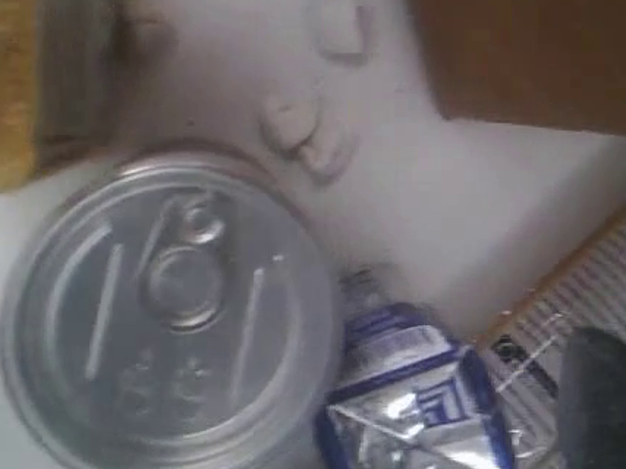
Question: hey which is further back, point (203,459) or point (518,340)
Answer: point (203,459)

Question: hey which is further back, point (449,238) or point (200,304)
Answer: point (449,238)

Question: hey which is further back, point (283,364) or point (153,75)
Answer: point (153,75)

Question: distance camera point (313,277)
Measure in centimetres. Round it.
Answer: 16 centimetres

Question: Please give distance of point (153,75) from point (203,459). Measure in centimetres. Round it.
Answer: 15 centimetres

